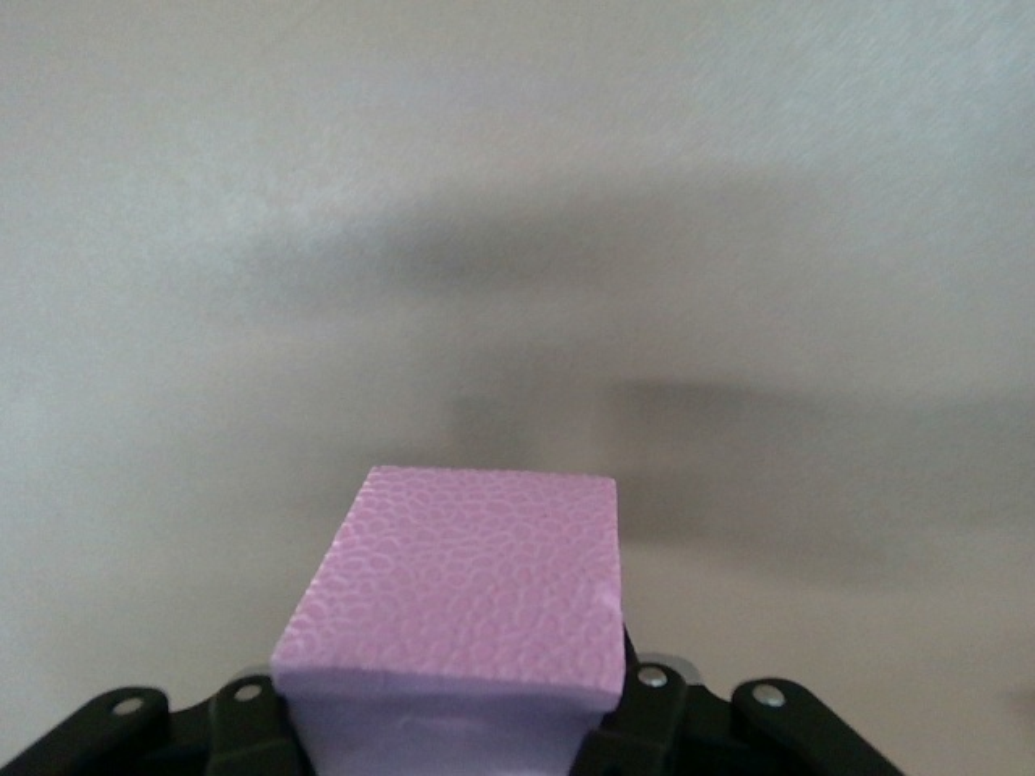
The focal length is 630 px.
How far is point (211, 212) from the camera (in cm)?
23.5
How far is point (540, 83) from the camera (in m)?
0.19
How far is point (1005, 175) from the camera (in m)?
0.17
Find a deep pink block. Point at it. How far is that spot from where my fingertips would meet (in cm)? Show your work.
Where the fingertips would meet: pixel (480, 618), depth ≈ 16.4 cm
Deep pink block: pixel (464, 582), depth ≈ 12.1 cm
Ahead = object depth − fingertip depth = 12.1 − 16.4 = -4.3 cm
Right of the fingertips ≈ 0.0 cm
Down from the fingertips ≈ -2.2 cm
Straight-line distance = √(ahead² + right² + down²) = √((-4.3)² + 0.0² + (-2.2)²) = 4.8 cm
